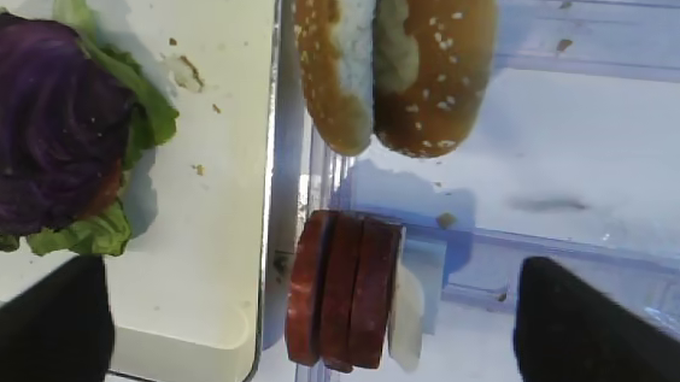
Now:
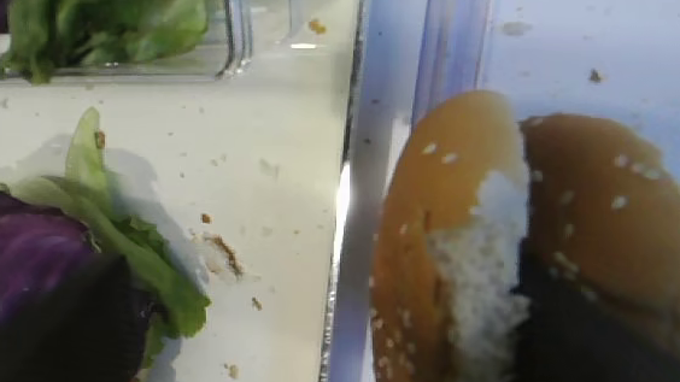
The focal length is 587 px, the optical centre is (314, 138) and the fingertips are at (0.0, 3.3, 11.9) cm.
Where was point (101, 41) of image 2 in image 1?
out of view
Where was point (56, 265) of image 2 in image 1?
[54, 66]
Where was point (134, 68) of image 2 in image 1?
out of view
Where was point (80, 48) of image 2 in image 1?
out of view
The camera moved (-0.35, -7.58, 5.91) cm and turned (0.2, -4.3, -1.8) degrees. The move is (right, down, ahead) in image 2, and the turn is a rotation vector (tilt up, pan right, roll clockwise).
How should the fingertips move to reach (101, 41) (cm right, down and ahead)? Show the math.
Same point in image 1: out of view, so can't triangulate
Depth ≈ 17.1 cm
Right of the camera = (x − centre x) × depth ÷ focal length = (101 − 314) × 17.1 ÷ 587 = -6.2 cm
Down from the camera = (y − centre y) × depth ÷ focal length = (41 − 138) × 17.1 ÷ 587 = -2.8 cm
From the fingertips = (right, down, depth) − fingertips = (-6.2, -2.8, 17.1) − (0.0, 3.3, 11.9) = (-6.2, -6.1, 5.2) cm
Between the fingers? no
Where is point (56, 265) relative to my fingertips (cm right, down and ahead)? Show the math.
Same point in image 1: (54, 66)
Lens distortion: small
Without the rotation = (54, 66) rotated by (-0.2, 4.3, 1.8) degrees = (107, 63)
Parallax in y = 63 − 265 = -202 px
Pixels from centre = 63 − 138 = -75 px
Depth = (focal length × move down − pixels from centre × move ahead) ÷ parallax = (587 × (-7.58) − (-75) × 5.91) ÷ (-202) = (-4449.46 − (-443.25)) ÷ (-202) = -4006.21 ÷ (-202) = 19.8 cm
Right of the camera = (x − centre x) × depth ÷ focal length = (56 − 314) × 19.8 ÷ 587 = -8.7 cm
Down from the camera = (y − centre y) × depth ÷ focal length = (265 − 138) × 19.8 ÷ 587 = 4.3 cm
From the fingertips = (right, down, depth) − fingertips = (-8.7, 4.3, 19.8) − (0.0, 3.3, 11.9) = (-8.7, 1.0, 7.9) cm
Between the fingers? no
